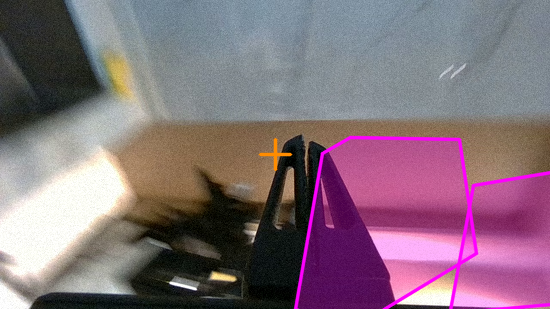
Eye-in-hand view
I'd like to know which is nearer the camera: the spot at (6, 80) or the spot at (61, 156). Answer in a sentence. Of the two, the spot at (6, 80) and the spot at (61, 156), the one nearest the camera is the spot at (61, 156).
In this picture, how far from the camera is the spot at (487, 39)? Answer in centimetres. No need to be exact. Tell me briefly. The depth of the spot at (487, 39) is 55 cm.
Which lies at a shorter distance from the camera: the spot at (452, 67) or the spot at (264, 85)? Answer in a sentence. When the spot at (452, 67) and the spot at (264, 85) are compared by distance to the camera, the closer is the spot at (452, 67).
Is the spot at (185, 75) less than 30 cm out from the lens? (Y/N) N
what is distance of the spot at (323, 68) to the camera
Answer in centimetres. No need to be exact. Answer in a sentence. From the viewpoint of this photo, the spot at (323, 68) is 66 cm away.
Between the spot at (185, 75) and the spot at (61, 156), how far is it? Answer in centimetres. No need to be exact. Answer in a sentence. The distance of the spot at (61, 156) from the spot at (185, 75) is about 35 cm.
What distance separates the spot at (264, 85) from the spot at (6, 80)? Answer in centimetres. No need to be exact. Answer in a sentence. The Euclidean distance from the spot at (264, 85) to the spot at (6, 80) measures 60 cm.
